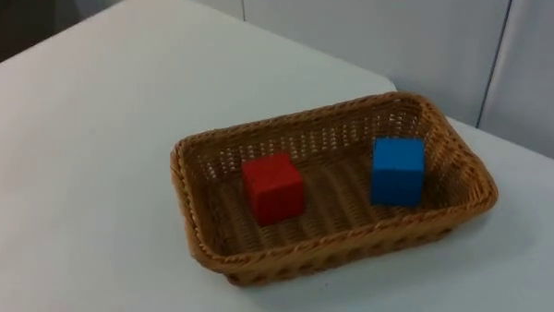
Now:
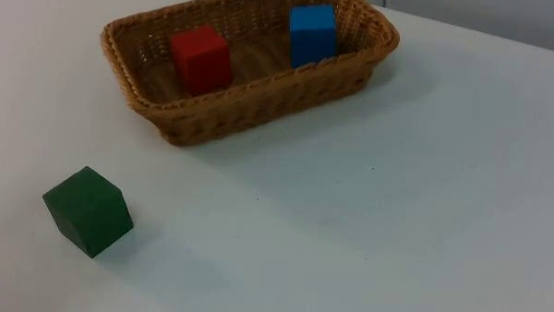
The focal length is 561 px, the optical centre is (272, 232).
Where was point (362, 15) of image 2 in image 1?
[455, 155]
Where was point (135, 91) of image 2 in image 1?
[198, 234]
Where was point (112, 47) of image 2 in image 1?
[180, 172]
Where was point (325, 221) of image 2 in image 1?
out of view
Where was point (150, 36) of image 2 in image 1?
[221, 153]
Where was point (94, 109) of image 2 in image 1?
[155, 226]
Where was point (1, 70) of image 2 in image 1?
[67, 166]
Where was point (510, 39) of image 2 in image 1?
out of view
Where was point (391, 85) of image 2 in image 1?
[481, 234]
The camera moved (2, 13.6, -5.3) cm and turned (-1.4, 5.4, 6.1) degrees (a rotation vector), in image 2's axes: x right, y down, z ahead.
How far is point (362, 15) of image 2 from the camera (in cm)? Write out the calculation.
In image 1: (455, 155)
Lens distortion: small
With the camera's turn undone = (455, 155) rotated by (1.4, -5.4, -6.1) degrees = (389, 127)
Shift in y = 127 - 15 = 112 px
Pixels from centre = 127 - 232 = -105 px
Depth = (focal length * move down - pixels from centre * move ahead) / shift = (561 * 13.6 - (-105) * (-5.3)) / 112 = (7629.6 - 556.5) / 112 = 7073.1 / 112 = 63.2 cm
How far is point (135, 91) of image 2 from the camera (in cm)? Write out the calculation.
In image 1: (198, 234)
Lens distortion: small
With the camera's turn undone = (198, 234) rotated by (1.4, -5.4, -6.1) degrees = (143, 231)
Shift in y = 231 - 91 = 140 px
Pixels from centre = 231 - 232 = -1 px
Depth = (focal length * move down - pixels from centre * move ahead) / shift = (561 * 13.6 - (-1) * (-5.3)) / 140 = (7629.6 - 5.3) / 140 = 7624.3 / 140 = 54.5 cm
